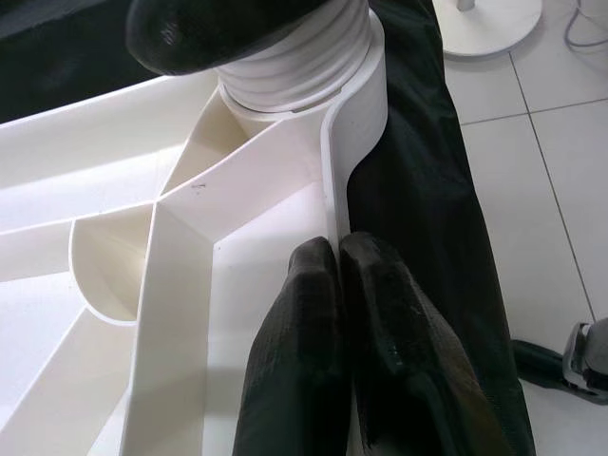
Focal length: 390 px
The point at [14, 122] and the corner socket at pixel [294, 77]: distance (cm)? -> 13.8 centimetres.
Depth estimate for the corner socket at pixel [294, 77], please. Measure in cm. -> 11.0 centimetres.
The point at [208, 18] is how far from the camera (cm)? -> 6.5 centimetres.
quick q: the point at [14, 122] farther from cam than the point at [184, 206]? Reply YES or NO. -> YES.
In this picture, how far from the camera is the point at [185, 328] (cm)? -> 12.7 centimetres.
